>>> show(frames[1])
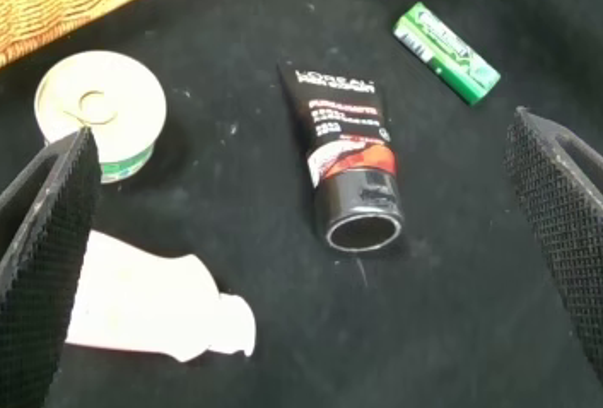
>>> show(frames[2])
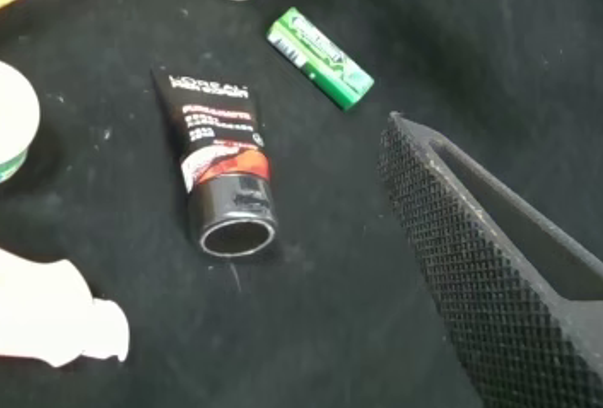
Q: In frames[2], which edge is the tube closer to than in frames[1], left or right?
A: left
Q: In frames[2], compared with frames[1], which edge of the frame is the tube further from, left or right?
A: right
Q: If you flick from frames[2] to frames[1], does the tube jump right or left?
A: right
